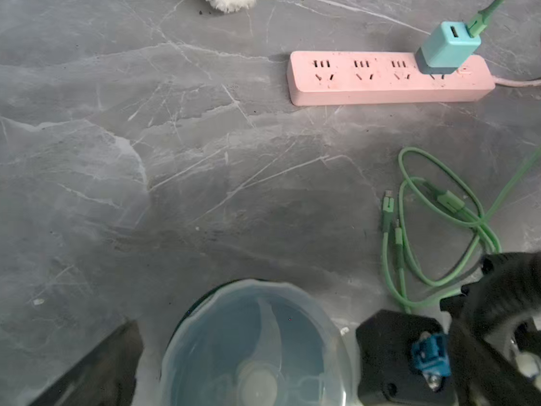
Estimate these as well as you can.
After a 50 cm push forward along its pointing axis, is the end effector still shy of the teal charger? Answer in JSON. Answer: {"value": false}
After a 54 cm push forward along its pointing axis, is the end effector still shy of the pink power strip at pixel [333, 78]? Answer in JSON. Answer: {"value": false}
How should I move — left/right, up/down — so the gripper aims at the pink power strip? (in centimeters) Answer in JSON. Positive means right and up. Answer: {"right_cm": 3.1, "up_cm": 1.2}
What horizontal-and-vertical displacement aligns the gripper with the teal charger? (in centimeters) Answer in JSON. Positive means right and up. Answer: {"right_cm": 13.9, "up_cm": 3.9}
